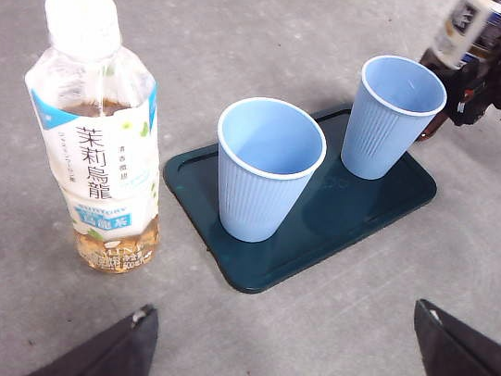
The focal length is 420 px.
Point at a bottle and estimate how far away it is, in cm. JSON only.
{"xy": [92, 90], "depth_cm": 21.6}
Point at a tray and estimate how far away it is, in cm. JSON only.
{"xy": [341, 207], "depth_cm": 43.6}
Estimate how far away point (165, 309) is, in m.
0.34
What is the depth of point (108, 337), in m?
0.10
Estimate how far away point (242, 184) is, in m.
0.31
